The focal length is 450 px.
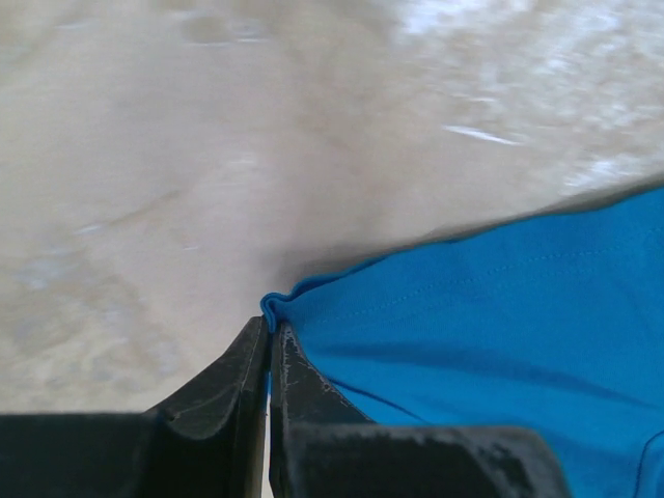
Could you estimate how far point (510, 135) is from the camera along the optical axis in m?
0.135

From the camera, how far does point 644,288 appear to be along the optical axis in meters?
0.151

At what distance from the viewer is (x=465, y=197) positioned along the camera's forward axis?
14.5 cm

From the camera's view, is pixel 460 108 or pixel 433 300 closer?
pixel 460 108

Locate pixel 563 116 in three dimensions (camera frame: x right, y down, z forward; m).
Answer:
(0.065, -0.038, 0.132)

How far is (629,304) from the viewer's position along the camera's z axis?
6.08 inches

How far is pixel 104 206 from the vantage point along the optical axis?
0.151m

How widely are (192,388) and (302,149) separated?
8.1cm

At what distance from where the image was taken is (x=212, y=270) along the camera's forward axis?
0.163 meters

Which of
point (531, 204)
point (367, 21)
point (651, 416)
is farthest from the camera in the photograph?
point (651, 416)

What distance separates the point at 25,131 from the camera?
13.8cm

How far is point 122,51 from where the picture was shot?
12.6 centimetres

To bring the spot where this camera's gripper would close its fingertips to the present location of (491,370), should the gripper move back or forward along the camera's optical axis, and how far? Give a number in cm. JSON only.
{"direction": "forward", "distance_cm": 2.2}

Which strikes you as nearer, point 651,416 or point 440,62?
point 440,62

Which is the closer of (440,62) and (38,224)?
(440,62)

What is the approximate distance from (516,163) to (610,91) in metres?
0.029

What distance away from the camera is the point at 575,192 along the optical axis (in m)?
0.143

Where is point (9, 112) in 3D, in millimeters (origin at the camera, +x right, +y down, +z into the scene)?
(-104, -44, 135)

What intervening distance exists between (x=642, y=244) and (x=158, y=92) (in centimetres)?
15.6

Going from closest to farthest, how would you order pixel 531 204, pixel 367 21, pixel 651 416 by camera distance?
1. pixel 367 21
2. pixel 531 204
3. pixel 651 416

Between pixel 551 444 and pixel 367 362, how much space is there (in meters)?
0.085

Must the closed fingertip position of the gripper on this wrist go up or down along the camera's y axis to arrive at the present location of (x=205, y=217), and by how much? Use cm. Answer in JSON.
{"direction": "up", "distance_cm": 3.6}

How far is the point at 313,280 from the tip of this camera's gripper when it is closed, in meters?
0.024

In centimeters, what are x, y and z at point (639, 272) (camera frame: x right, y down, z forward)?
(9.7, 0.7, 14.9)

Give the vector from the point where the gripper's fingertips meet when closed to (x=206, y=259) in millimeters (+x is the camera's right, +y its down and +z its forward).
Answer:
(-26, -21, 13)

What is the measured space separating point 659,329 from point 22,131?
22.2 cm
